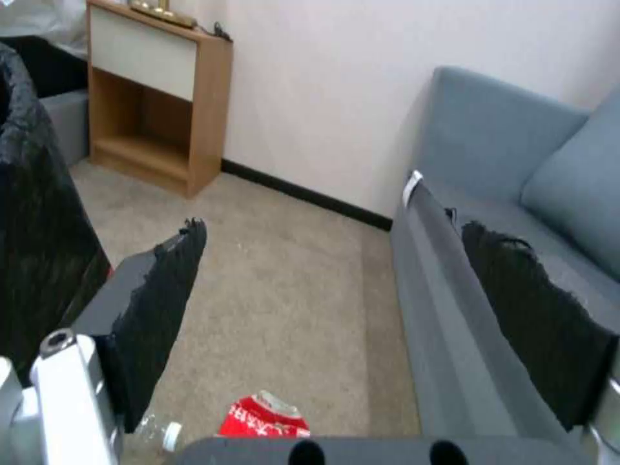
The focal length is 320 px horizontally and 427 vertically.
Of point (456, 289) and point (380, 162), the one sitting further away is point (380, 162).
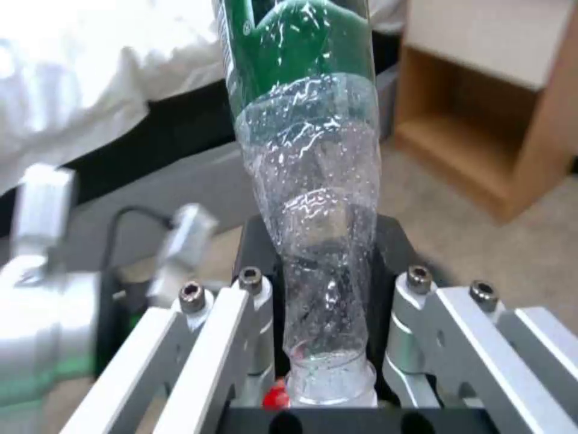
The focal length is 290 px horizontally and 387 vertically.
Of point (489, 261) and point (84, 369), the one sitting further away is point (489, 261).
